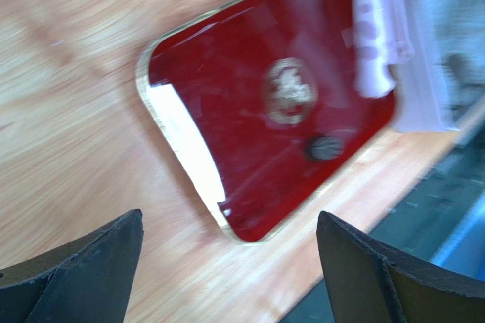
Prompt: How far should I advance the hand so its fingertips are level with the single chocolate at <324, 146>?
(A) 12.9 cm
(B) 8.6 cm
(C) 5.7 cm
Response: A

Prompt: Question for the scene: gripper goes 5 cm ahead in its facing direction — is the red tray at <222, 133> still beyond it?
(A) Yes
(B) No
Response: A

Prompt: How far is the single chocolate at <324, 146> laterally from where the fingertips are?
(A) right: 8.4 cm
(B) left: 8.4 cm
Response: A

Prompt: How far do I need to slide sideways to line up with the red tray at <222, 133>?
Response: Left: 0.7 cm

